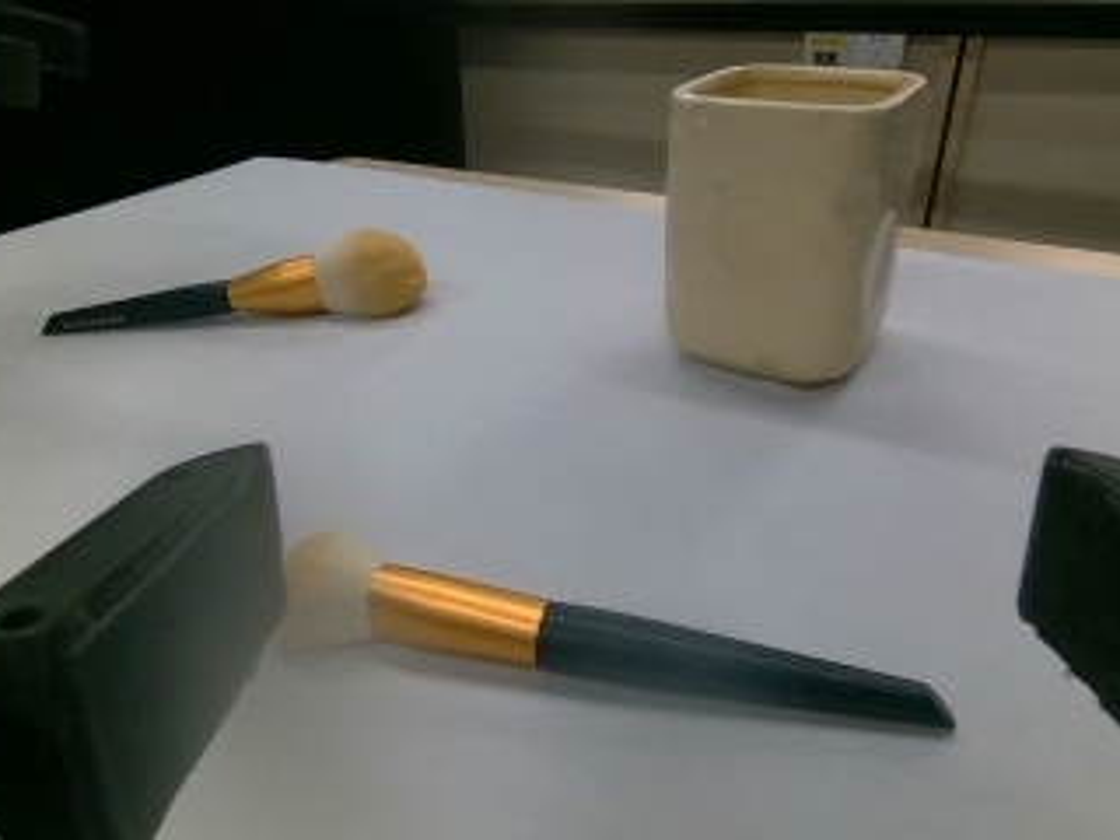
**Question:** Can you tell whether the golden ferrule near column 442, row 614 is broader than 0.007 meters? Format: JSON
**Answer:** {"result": true}

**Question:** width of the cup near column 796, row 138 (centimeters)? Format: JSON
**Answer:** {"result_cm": 8.9}

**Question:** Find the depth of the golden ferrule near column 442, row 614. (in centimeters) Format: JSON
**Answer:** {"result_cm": 19.4}

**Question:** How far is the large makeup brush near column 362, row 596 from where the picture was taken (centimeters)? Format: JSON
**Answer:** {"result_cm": 19.8}

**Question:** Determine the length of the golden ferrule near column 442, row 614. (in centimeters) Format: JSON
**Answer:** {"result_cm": 4.5}

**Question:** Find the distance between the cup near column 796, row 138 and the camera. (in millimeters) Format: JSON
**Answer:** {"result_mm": 255}

